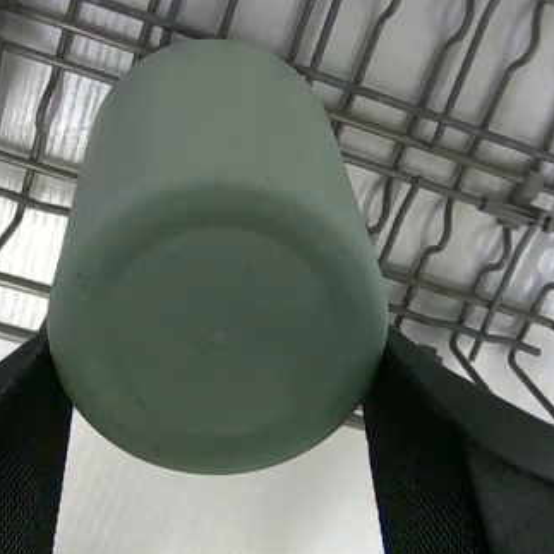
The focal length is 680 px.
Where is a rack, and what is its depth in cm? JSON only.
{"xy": [486, 206], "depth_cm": 28.6}
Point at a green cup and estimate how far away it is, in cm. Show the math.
Position in the image: (216, 321)
Edges: (70, 223), (385, 298)
Size in pixels = sqrt((385 - 70)**2 + (298 - 223)**2) = 324 px
Real size ~ 5.7 cm
Depth = focal length * real size / size in pixels = 680 * 5.7 / 324 = 12.0 cm
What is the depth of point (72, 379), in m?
0.12
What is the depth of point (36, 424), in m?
0.11
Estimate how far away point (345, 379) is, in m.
0.12
